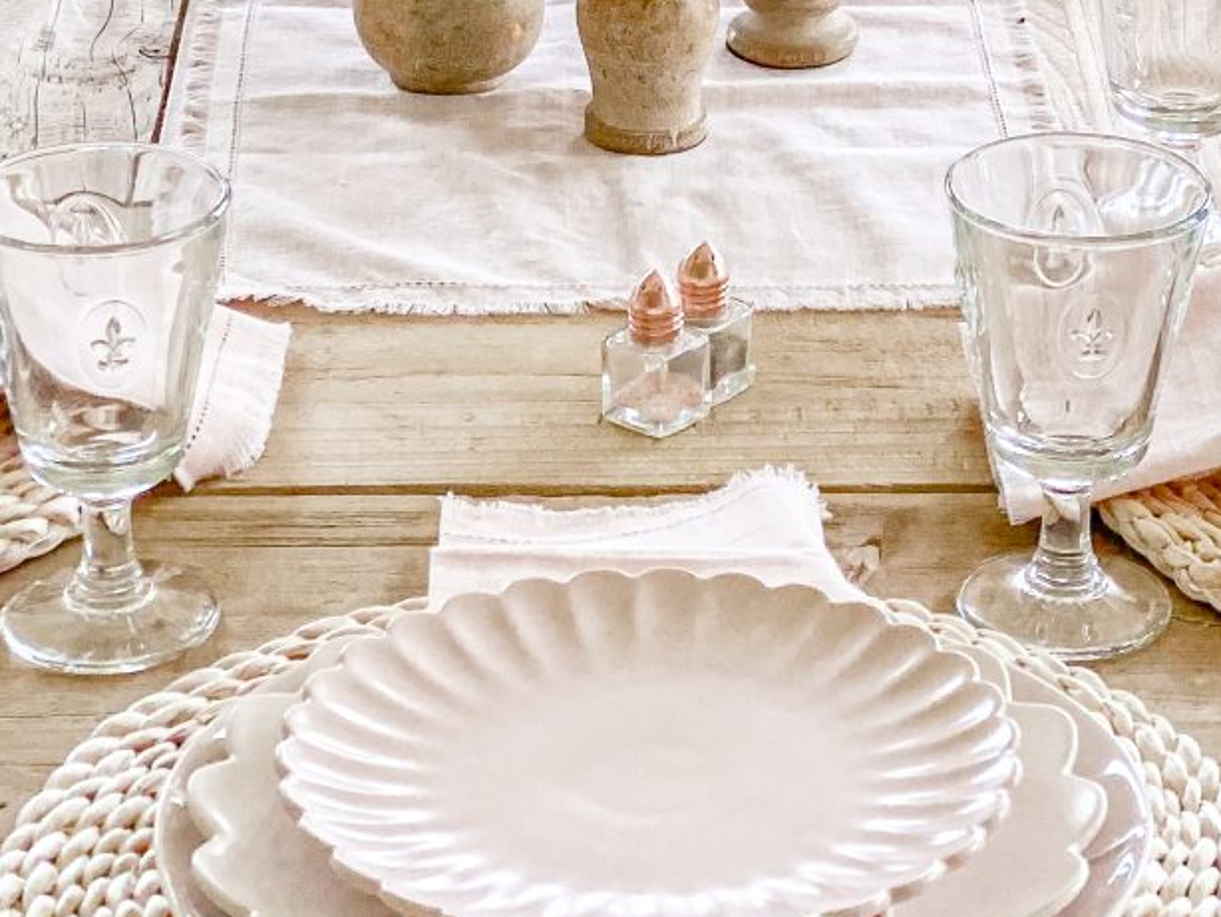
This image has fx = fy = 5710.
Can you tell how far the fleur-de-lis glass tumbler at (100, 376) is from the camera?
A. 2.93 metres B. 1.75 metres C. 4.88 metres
B
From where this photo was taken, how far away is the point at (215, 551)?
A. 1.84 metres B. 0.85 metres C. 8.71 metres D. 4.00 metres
A
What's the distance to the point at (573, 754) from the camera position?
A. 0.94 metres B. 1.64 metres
B
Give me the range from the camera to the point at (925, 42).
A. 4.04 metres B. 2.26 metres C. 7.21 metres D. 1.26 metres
B
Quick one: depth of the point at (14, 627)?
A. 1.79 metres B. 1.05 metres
A
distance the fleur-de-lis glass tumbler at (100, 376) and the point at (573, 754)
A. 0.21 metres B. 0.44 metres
A
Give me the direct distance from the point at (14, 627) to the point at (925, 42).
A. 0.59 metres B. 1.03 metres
A
